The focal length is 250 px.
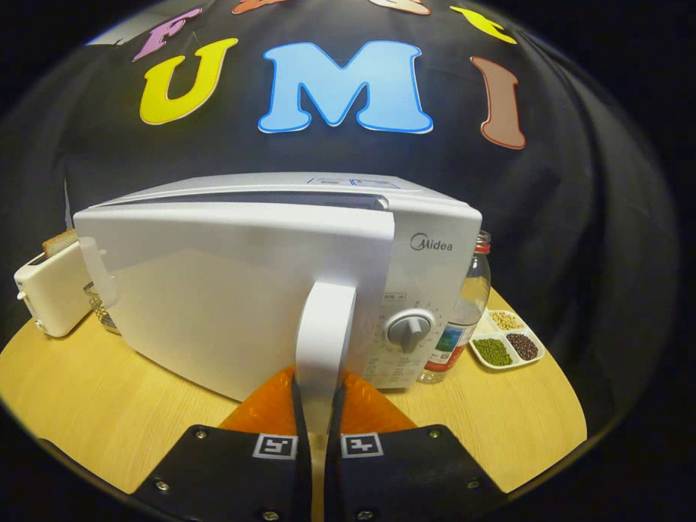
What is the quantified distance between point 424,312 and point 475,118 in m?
0.50

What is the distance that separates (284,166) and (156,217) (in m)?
0.39

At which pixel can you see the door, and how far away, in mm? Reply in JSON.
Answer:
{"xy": [220, 292], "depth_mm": 124}

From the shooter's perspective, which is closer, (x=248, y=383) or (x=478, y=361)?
(x=248, y=383)

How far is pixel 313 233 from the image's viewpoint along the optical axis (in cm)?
10.0

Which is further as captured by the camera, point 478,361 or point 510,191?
point 510,191

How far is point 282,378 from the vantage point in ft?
0.37

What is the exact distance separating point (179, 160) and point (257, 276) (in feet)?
1.80

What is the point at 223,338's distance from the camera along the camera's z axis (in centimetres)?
14.4

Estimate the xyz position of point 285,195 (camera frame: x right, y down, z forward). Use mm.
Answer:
(-38, -48, 147)

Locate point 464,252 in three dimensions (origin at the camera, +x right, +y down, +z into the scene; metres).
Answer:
(0.080, -0.007, 0.157)

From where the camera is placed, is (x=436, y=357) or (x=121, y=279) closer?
(x=121, y=279)

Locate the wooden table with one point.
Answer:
[77, 399]

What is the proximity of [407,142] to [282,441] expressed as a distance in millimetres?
514

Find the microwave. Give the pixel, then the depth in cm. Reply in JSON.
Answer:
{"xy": [432, 241], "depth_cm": 15.2}

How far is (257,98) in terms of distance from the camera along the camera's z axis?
15.20 inches

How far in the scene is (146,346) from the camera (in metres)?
0.20

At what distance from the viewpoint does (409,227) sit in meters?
0.15

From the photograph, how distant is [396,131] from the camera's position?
16.25 inches

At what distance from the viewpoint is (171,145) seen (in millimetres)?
416
